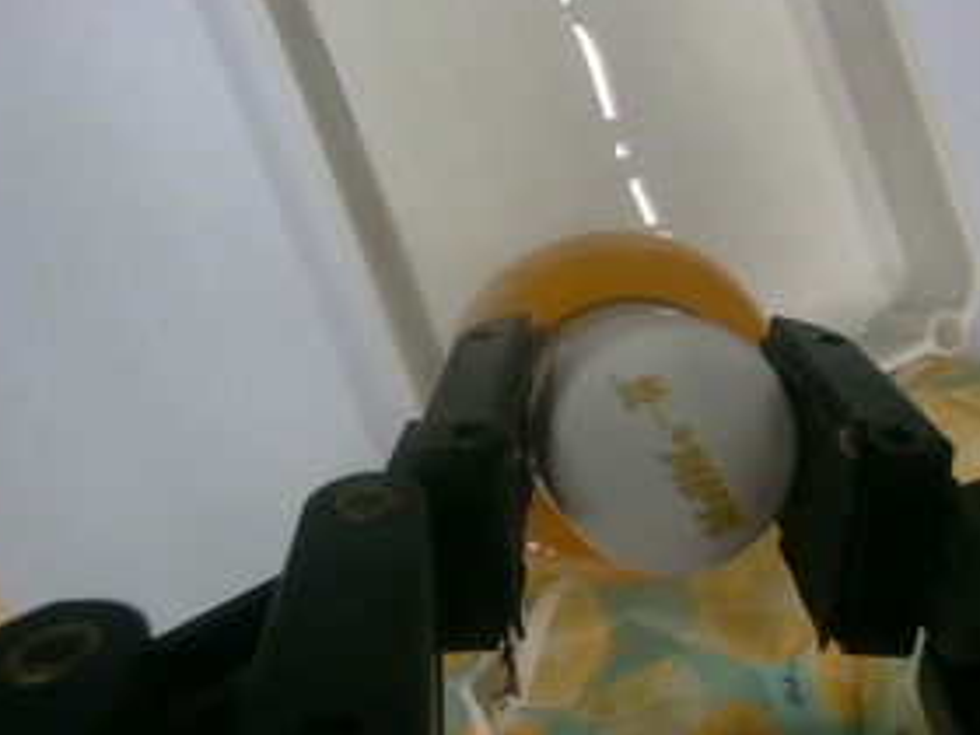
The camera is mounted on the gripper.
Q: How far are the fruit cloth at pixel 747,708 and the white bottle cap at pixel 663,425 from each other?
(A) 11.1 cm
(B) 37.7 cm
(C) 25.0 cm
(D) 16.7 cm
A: C
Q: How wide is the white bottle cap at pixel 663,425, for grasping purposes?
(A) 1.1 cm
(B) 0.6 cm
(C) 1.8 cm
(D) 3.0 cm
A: D
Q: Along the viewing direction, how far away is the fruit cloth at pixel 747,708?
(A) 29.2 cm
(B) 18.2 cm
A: A
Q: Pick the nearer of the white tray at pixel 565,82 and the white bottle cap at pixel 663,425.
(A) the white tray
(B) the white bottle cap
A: B
